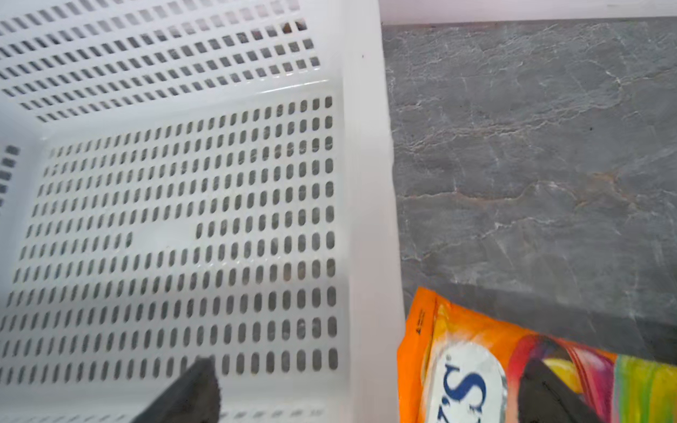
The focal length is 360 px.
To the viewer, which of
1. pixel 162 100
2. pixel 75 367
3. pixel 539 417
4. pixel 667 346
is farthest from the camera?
pixel 162 100

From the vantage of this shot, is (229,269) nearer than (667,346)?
No

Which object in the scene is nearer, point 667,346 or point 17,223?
point 667,346

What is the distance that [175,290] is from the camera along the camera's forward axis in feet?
0.832

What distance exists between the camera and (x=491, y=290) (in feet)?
0.662

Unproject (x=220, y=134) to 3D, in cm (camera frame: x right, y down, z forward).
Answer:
(-8.8, -5.6, 27.9)

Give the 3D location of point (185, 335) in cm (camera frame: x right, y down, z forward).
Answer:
(-9.6, 7.2, 24.5)

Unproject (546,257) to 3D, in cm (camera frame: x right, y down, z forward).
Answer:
(11.7, 2.4, 19.8)

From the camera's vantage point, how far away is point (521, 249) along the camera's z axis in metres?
0.203

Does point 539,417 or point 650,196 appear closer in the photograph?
point 539,417

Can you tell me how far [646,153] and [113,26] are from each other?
1.092ft

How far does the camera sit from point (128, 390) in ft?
0.797

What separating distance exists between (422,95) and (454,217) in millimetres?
84

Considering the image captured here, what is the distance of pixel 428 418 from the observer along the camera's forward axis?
0.180m

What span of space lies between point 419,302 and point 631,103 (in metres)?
0.172

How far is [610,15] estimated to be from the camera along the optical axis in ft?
0.690

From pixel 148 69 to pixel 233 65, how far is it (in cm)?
6.1

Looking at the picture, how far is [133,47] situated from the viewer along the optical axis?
24.7 cm

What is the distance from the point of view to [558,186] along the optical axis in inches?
8.08

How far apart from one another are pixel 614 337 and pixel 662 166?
0.095 meters

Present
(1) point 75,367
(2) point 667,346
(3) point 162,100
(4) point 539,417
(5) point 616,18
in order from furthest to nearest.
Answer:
(3) point 162,100
(1) point 75,367
(5) point 616,18
(2) point 667,346
(4) point 539,417

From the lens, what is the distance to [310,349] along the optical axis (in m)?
0.217

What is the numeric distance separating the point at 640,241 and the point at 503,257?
0.234ft
